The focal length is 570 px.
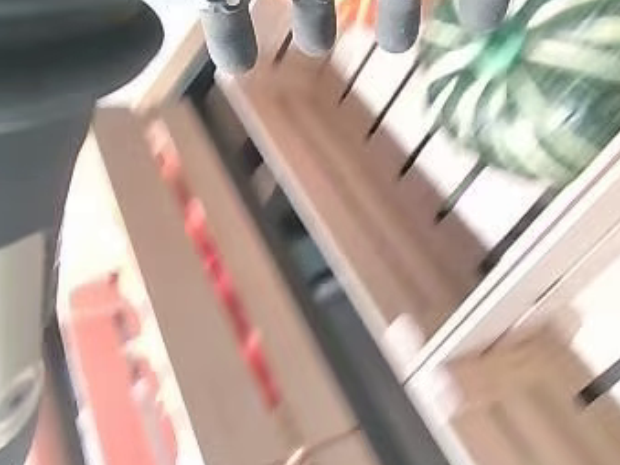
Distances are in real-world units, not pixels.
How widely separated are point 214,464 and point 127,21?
0.445m

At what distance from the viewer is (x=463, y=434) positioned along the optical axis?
48.1 centimetres

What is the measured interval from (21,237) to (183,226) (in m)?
0.576

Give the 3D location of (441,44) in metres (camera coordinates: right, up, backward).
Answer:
(0.113, 0.162, -0.483)

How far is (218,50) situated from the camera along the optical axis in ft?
0.544

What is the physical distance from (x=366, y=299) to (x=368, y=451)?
13.6cm

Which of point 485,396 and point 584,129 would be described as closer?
point 584,129

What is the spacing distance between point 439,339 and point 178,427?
0.224 meters

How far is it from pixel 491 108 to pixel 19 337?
0.427m

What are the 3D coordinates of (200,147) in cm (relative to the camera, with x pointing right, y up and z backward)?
(-13.7, 10.8, -73.8)

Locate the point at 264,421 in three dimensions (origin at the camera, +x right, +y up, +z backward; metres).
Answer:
(-0.037, -0.156, -0.499)

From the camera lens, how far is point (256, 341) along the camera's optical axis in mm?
554

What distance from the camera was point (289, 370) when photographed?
21.24 inches

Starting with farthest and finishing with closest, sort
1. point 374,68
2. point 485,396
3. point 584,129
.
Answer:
point 374,68 → point 485,396 → point 584,129

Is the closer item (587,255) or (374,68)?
(587,255)

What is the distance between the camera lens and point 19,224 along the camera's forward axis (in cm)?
6.6

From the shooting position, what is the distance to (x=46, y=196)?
6.7 centimetres

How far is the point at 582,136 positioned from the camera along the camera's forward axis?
40.5 cm

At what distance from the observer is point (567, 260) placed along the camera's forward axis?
1.478 ft

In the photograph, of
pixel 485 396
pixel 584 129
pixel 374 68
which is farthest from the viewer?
pixel 374 68

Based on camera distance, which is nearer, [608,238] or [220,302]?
[608,238]

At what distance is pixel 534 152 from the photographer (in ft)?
1.439

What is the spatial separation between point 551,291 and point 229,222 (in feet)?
1.137
